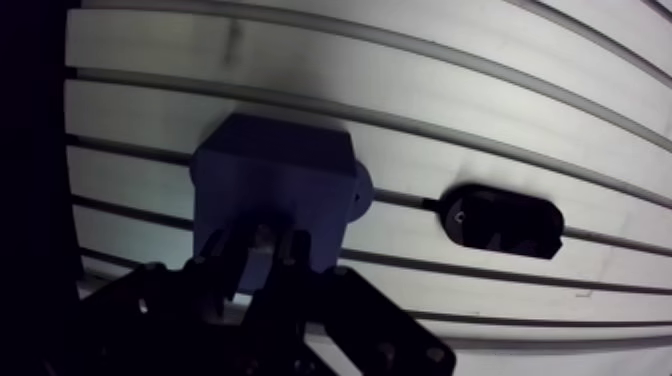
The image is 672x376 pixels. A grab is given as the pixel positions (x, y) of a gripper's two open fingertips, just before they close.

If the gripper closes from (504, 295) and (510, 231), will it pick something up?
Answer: No

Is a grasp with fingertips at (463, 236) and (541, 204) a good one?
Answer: No

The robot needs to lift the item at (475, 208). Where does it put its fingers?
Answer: [[500, 257], [506, 179]]

